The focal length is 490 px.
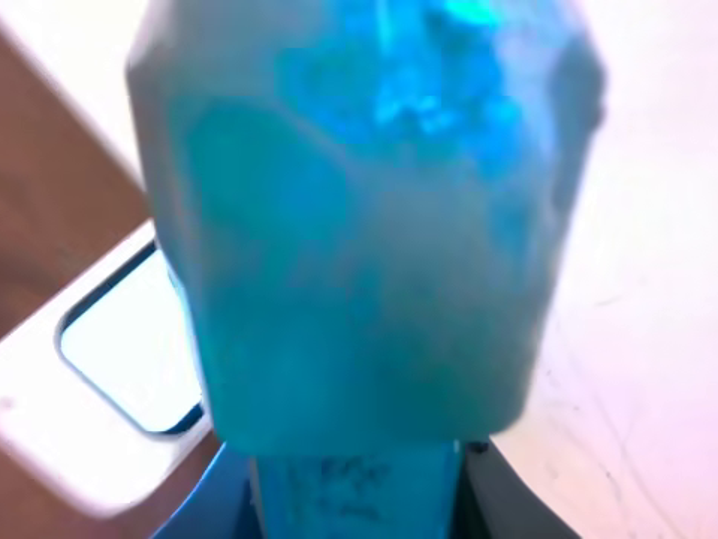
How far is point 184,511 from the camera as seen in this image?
6.0 cm

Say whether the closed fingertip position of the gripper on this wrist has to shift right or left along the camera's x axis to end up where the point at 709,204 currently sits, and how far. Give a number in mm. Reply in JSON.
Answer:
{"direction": "right", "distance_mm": 131}

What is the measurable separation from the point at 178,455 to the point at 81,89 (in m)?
0.221

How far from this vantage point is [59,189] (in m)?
0.277

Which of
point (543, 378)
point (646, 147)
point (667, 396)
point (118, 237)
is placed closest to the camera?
point (646, 147)

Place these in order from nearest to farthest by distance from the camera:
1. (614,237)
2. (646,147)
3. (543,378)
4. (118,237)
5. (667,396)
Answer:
(646,147) → (614,237) → (667,396) → (543,378) → (118,237)

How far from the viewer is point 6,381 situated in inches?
7.26

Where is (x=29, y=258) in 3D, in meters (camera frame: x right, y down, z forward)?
(-0.178, -0.006, 0.254)

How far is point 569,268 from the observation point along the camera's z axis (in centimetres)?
21.5

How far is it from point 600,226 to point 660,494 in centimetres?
16.1

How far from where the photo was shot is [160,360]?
20.9cm

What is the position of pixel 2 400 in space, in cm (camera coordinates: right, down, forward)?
(-14.2, 5.2, 18.7)

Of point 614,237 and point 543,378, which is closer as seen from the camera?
point 614,237

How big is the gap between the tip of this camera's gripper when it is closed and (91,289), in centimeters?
15.4

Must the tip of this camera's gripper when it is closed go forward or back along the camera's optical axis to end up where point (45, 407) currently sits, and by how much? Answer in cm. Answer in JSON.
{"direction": "forward", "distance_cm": 9.3}

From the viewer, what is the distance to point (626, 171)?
18.5 cm

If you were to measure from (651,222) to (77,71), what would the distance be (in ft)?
1.008

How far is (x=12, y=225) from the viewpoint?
255 mm

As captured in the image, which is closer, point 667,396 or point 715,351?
point 715,351

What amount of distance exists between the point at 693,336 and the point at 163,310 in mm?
227

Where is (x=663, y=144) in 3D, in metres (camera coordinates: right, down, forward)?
(0.109, -0.045, 0.176)

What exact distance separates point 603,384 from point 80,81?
1.088 ft

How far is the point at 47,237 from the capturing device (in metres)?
0.264

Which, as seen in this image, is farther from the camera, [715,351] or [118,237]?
[118,237]

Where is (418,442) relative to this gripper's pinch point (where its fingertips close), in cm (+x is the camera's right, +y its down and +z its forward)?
(1.0, -1.7, -4.7)

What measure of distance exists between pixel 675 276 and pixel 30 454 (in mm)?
276

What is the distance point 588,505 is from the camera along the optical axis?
0.287m
